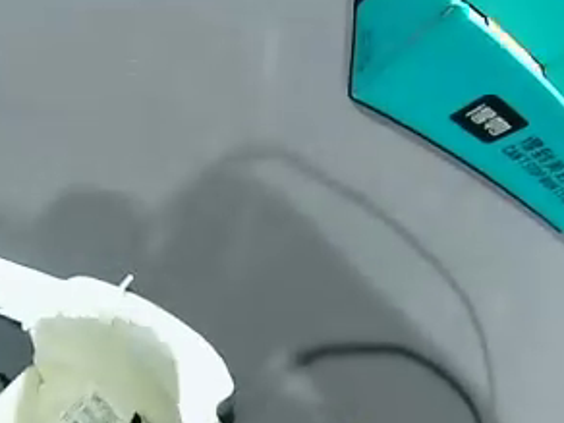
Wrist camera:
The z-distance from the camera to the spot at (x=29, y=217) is 0.228 meters.
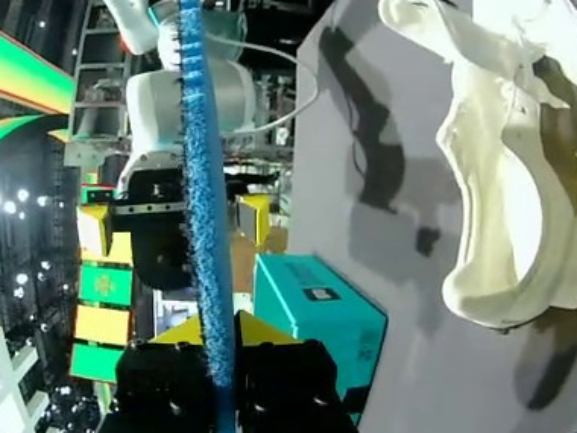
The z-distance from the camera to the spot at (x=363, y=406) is 0.459 meters.
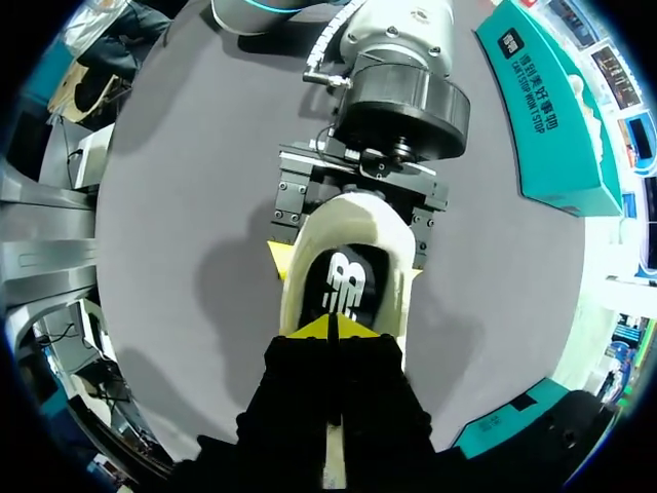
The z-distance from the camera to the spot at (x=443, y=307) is 0.210 meters.
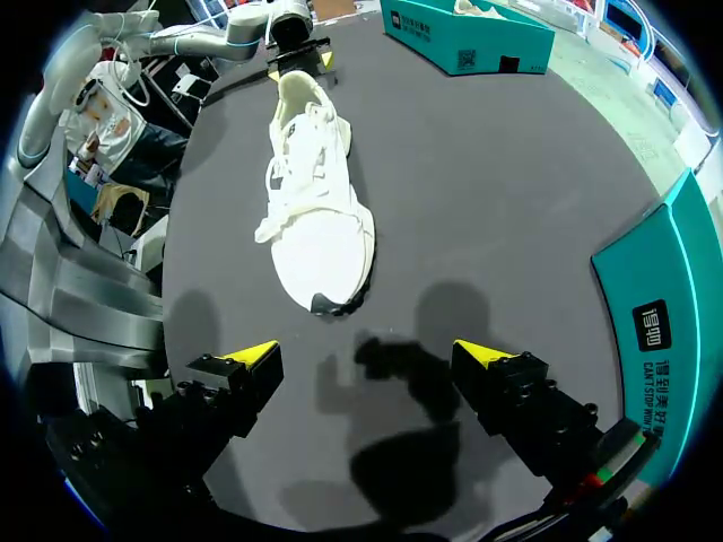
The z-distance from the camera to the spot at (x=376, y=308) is 0.233 meters.
